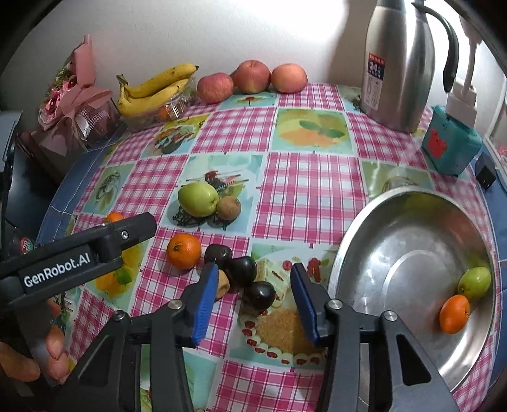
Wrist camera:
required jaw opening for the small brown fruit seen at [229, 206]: 1.0 inches
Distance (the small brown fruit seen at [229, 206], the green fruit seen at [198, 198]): 1.4 inches
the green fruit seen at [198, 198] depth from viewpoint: 7.7 inches
